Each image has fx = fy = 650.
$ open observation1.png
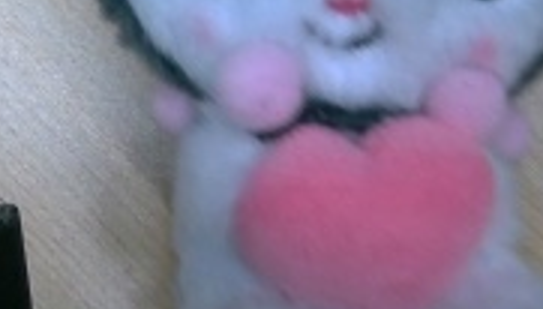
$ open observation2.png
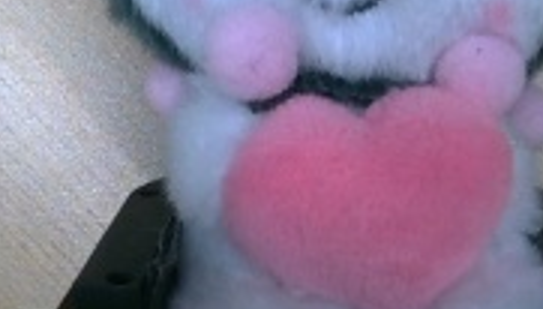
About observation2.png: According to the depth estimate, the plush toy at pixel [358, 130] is 7.1 centimetres from the camera.
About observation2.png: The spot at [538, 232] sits 8.3 centimetres from the camera.
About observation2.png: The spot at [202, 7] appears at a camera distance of 7.6 centimetres.
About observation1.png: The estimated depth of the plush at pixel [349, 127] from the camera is 8.5 centimetres.
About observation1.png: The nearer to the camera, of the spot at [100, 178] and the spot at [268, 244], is the spot at [268, 244].
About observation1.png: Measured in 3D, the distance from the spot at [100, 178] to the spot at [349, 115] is 6.1 centimetres.
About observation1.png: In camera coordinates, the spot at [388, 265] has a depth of 7.8 centimetres.
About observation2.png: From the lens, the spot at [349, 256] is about 6.9 centimetres away.
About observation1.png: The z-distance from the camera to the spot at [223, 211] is 8.6 centimetres.
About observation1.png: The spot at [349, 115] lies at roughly 8.5 centimetres from the camera.
